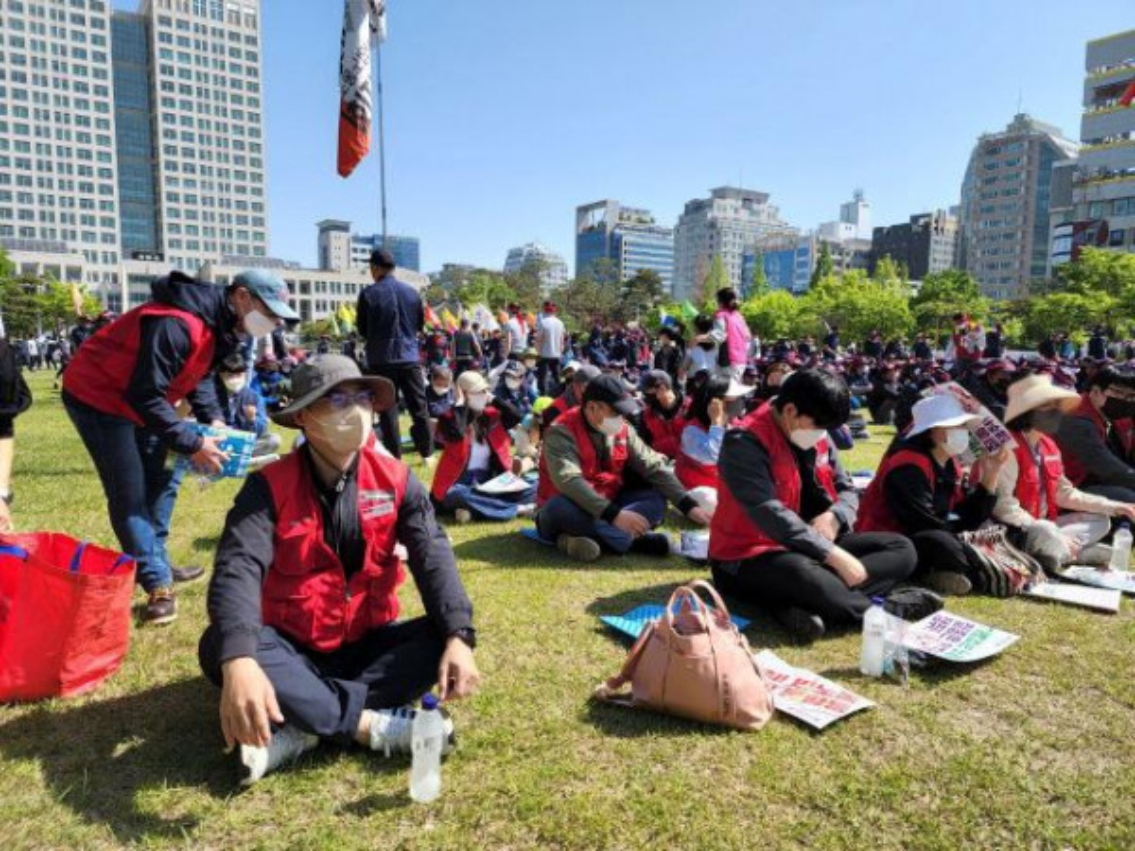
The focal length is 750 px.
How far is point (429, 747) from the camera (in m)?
2.24
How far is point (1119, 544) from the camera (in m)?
4.57
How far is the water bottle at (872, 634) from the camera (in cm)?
313.7
